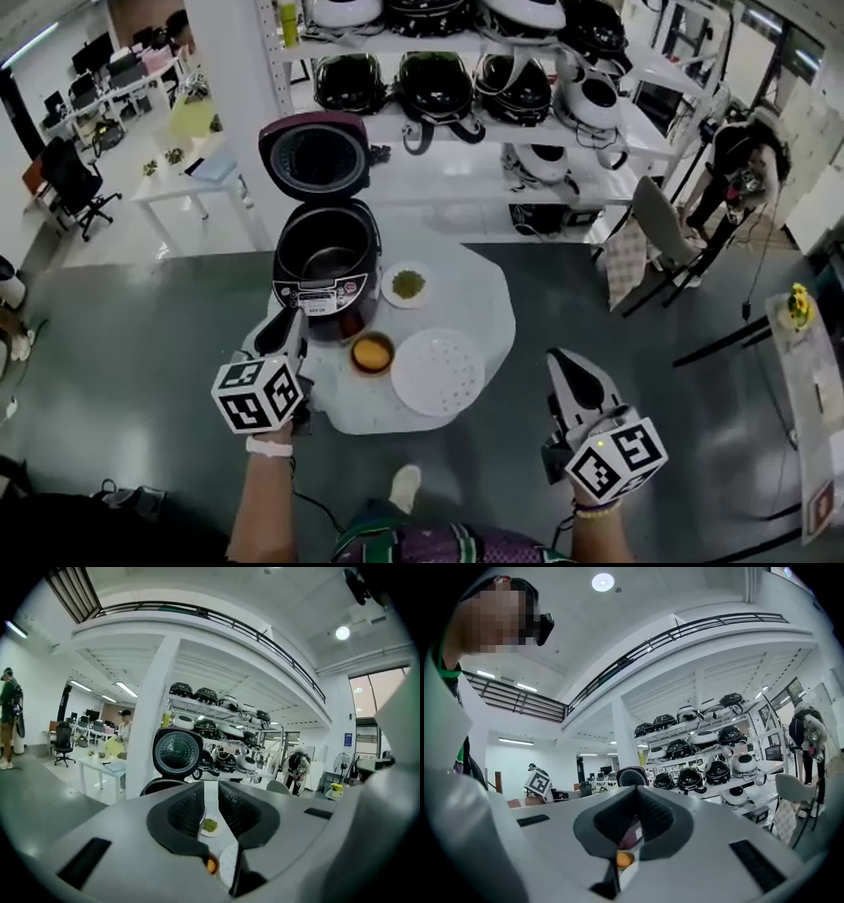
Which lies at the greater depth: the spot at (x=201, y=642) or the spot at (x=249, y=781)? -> spot at (x=249, y=781)
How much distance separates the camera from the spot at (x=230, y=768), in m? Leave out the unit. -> 1.36
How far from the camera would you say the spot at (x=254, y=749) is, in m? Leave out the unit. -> 1.39
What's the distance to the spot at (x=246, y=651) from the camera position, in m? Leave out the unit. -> 1.22
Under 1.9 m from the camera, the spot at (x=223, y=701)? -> yes
